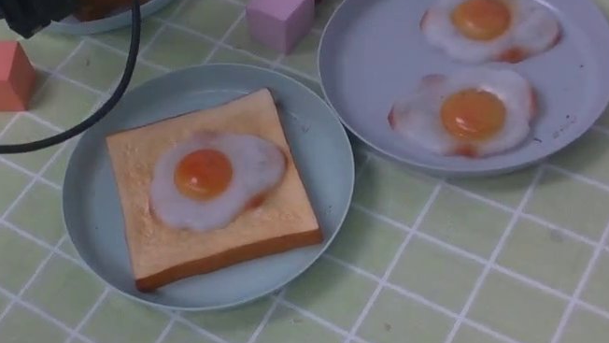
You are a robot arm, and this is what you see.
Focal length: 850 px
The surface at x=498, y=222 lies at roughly 53 cm from the camera.
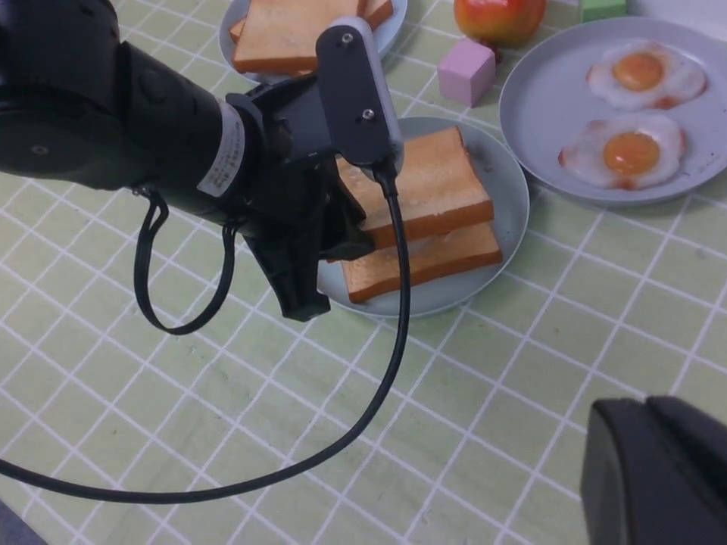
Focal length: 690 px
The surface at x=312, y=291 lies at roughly 39 cm from the camera.
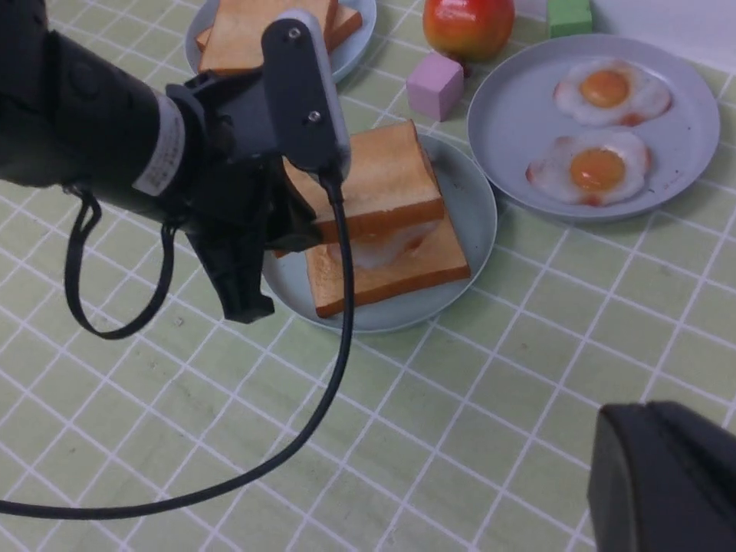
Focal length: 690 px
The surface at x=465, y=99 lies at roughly 61 cm from the camera.
